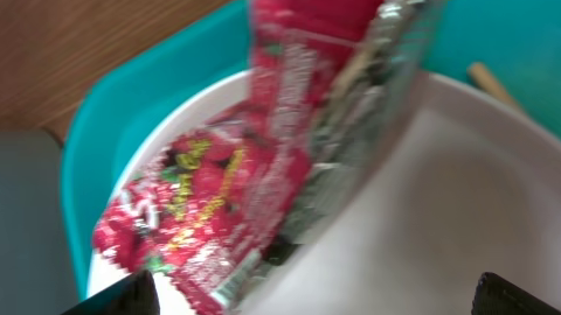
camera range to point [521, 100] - 100 millimetres
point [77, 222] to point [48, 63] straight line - 91 millimetres
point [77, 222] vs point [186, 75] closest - point [186, 75]
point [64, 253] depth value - 184 millimetres
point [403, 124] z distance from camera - 111 millimetres
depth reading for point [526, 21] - 99 millimetres
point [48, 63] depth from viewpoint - 207 millimetres
